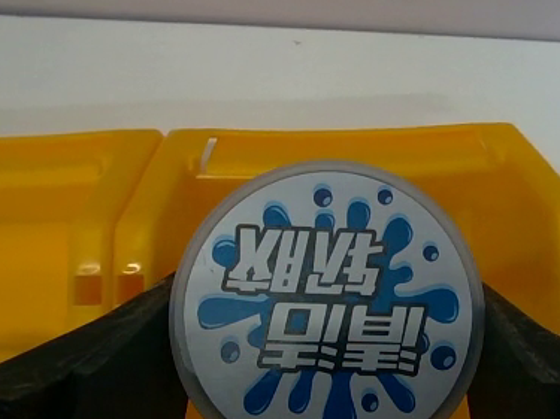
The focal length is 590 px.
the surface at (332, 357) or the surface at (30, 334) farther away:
the surface at (30, 334)
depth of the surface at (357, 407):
10 centimetres
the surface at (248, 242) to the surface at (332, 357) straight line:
3 centimetres
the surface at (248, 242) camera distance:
11 centimetres
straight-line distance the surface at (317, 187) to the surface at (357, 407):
4 centimetres
